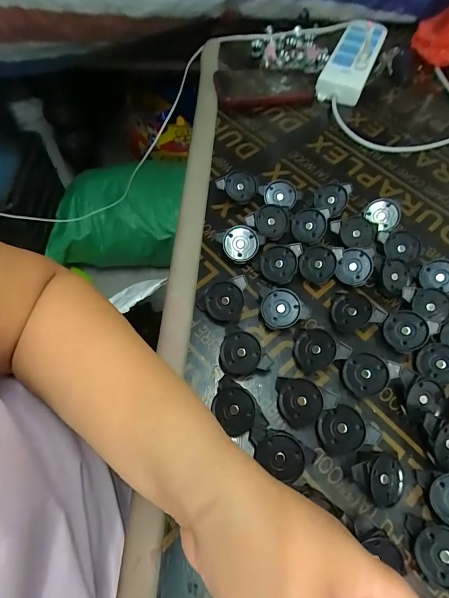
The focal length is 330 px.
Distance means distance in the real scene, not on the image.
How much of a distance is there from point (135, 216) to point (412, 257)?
2.920 ft

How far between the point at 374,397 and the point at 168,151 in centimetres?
117.7

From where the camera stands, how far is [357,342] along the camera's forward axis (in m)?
0.37

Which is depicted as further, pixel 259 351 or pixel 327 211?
pixel 327 211

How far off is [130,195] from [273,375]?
2.907 ft

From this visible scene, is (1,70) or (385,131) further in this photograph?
(1,70)

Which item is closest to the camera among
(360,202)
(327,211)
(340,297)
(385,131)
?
(340,297)

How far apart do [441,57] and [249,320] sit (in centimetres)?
65.6

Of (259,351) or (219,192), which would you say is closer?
(259,351)

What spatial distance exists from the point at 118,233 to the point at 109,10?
0.56m

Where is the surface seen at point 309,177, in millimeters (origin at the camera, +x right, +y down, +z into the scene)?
(126, -180, 493)

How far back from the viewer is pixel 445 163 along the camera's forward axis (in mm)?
506

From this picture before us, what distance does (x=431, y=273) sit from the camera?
0.40 meters

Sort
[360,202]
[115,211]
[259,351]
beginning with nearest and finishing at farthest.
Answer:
[259,351], [360,202], [115,211]

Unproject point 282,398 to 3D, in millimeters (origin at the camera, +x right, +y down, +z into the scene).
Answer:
(56, 97, 325)

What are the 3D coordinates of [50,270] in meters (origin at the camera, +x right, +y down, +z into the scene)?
(-0.143, -0.023, 0.275)

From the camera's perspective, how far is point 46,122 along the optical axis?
3.948 feet

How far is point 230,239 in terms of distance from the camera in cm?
40.4

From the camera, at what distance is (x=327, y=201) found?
444 millimetres

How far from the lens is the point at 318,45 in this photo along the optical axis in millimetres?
615

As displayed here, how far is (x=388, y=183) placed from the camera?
0.49 metres

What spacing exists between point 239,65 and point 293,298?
1.655 feet

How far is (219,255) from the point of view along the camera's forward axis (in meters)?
0.41
